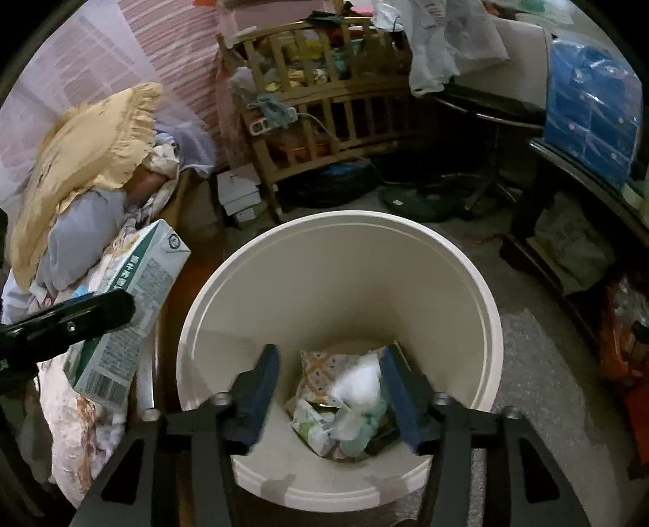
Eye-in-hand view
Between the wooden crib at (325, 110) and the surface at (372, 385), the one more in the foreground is the surface at (372, 385).
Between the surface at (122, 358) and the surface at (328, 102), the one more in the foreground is the surface at (122, 358).
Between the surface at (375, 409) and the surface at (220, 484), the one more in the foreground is the surface at (220, 484).
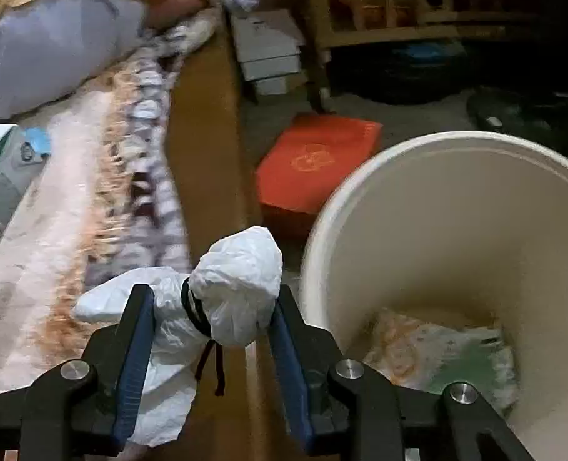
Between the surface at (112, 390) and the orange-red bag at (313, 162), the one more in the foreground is the surface at (112, 390).
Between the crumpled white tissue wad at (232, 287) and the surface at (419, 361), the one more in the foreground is the crumpled white tissue wad at (232, 287).
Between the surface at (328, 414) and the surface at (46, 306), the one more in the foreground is the surface at (328, 414).
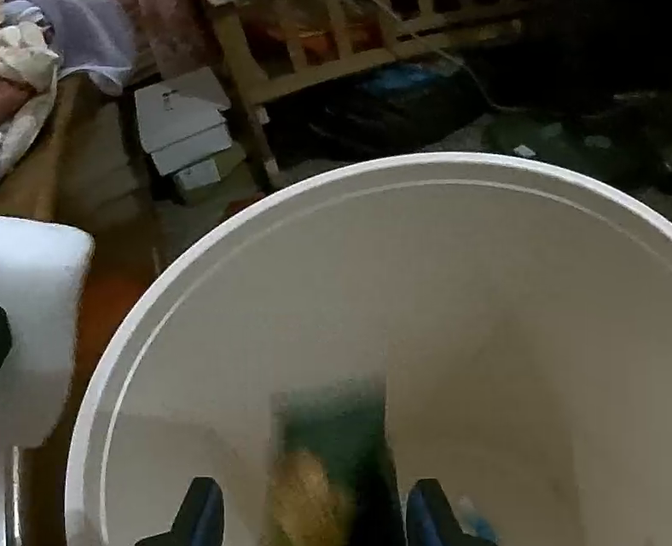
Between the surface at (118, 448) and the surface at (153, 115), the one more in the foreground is the surface at (118, 448).
